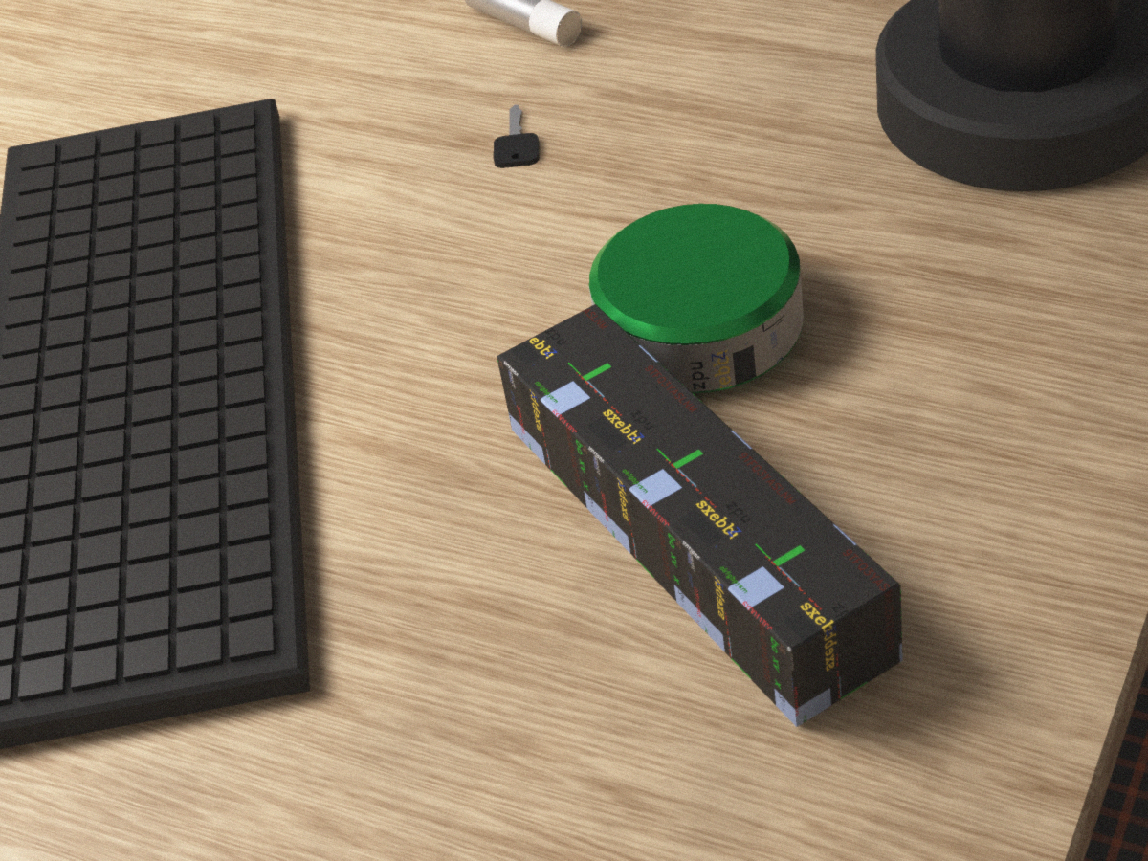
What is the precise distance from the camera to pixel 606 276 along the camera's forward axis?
818mm

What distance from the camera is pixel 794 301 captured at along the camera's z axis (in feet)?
2.650

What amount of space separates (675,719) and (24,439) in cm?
29.8

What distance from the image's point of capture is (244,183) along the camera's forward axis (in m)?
0.924

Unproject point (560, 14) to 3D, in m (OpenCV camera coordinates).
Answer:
(-0.007, -0.201, 0.987)

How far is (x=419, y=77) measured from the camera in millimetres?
996

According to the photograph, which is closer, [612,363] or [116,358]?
[612,363]

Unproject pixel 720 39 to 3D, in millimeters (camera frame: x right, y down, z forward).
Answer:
(71, -189, 987)

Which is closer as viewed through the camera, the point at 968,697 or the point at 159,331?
the point at 968,697

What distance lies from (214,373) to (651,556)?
211mm

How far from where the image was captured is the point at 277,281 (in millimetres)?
876

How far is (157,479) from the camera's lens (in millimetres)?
794

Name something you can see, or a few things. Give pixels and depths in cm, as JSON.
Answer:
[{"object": "can", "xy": [703, 292], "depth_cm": 80.4}, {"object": "box", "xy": [704, 515], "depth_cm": 71.0}]

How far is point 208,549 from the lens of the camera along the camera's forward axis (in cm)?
76.7

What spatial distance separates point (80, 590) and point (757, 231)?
0.301m

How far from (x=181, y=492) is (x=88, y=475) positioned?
0.041m

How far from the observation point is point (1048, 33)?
33.37 inches

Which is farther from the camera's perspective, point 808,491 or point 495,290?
point 495,290
